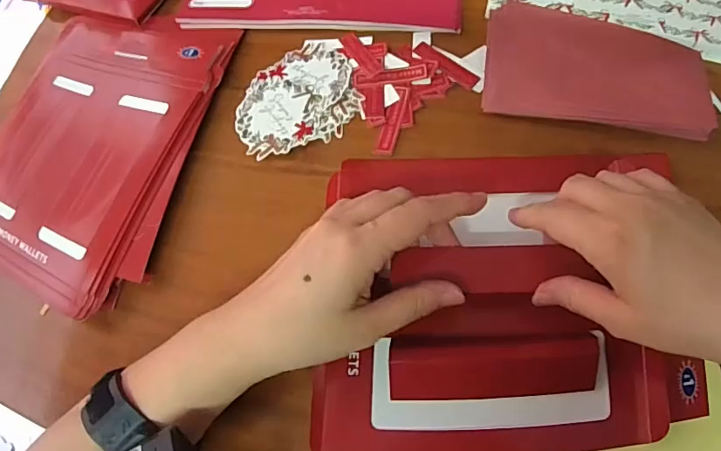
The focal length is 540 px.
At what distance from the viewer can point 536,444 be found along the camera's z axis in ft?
0.966

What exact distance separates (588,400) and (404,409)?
0.113 meters

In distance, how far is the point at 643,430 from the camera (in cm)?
28.4

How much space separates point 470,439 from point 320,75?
0.292 meters

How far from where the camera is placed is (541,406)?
0.301m

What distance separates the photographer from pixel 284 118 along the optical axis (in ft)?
1.325

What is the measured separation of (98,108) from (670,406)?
1.613 ft

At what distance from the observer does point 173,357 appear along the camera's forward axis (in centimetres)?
28.0

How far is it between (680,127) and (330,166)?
26.7 cm

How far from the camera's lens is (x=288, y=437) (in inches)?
12.48

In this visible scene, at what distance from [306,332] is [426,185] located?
0.144 meters

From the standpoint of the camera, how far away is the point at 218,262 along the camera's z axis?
1.202 ft

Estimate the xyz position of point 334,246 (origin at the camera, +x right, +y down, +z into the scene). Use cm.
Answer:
(-1.4, 1.1, 28.1)

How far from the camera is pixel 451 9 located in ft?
1.414

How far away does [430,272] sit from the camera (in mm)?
328

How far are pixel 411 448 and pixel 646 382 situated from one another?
0.150m

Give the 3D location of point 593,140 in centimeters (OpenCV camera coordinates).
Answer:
(17.3, -6.0, 36.8)

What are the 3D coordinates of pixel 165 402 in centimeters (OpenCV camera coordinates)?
(-10.7, 10.0, 27.1)
